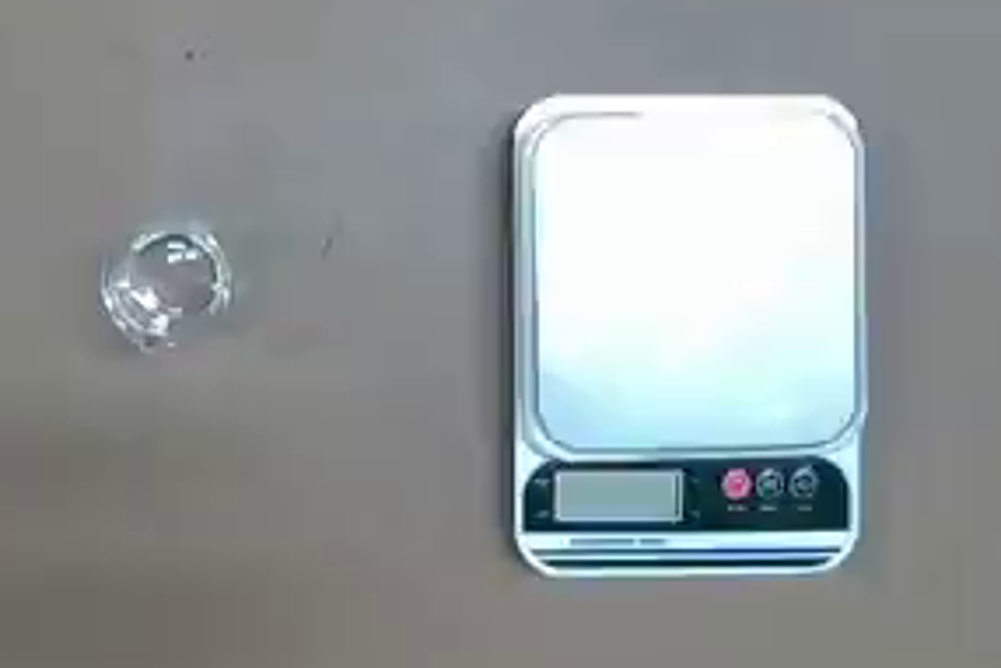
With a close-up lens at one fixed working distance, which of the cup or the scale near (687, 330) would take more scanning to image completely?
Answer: the scale
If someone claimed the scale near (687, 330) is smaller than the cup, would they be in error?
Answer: yes
